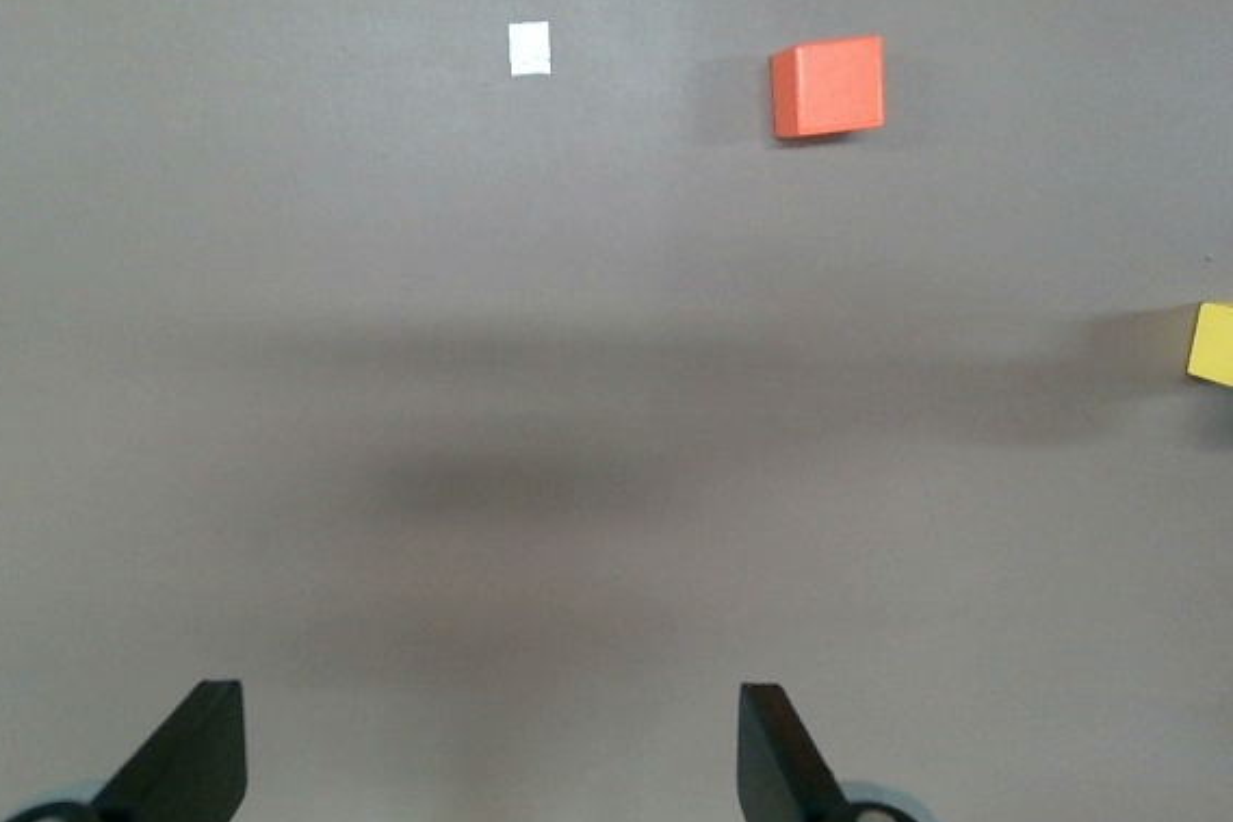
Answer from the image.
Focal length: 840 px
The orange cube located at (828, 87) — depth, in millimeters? approximately 468 millimeters
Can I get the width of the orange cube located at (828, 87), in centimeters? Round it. approximately 6 centimeters
